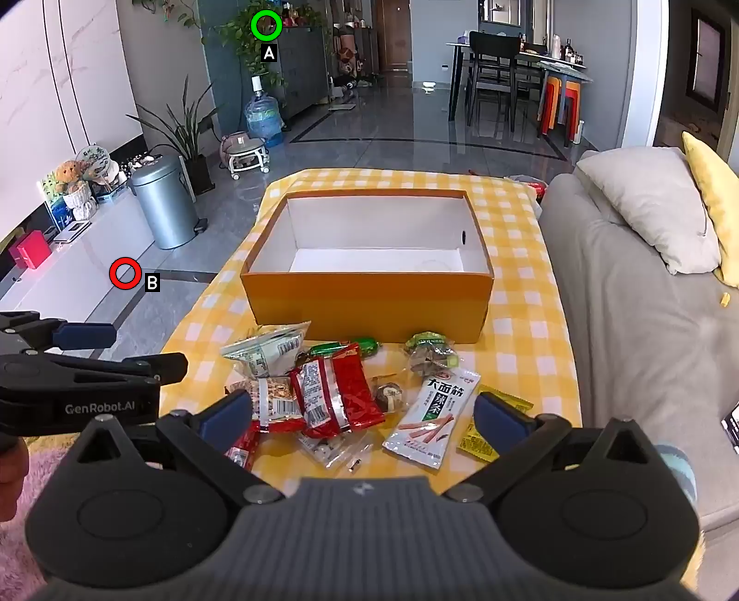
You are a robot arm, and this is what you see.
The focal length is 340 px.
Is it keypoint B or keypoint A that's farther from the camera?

Keypoint A.

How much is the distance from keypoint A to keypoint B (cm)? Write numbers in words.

Two hundred twenty-four centimetres.

